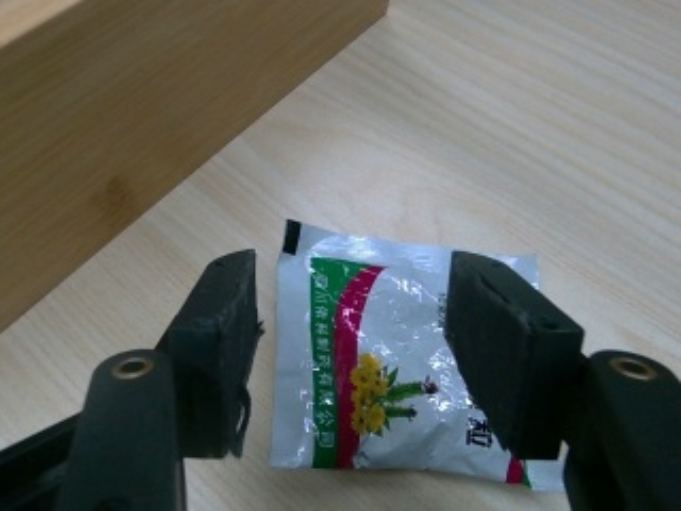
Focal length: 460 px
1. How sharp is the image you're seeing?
Slightly soft and grainy
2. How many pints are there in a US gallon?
There are eight pints in a US gallon.
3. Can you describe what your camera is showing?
A shiny white packet with green and magenta stripes, Chinese writing and a picture of yellow flowers lies on a pale wooden surface between my two black gripper fingers, with a wooden board or box side at the upper left.
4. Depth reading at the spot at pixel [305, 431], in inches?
4.9
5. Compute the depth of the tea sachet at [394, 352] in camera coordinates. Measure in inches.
5.2
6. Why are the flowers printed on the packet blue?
They're not blue; they're yellow.
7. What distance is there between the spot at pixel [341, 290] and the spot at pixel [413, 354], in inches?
1.1
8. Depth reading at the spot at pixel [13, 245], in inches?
4.6
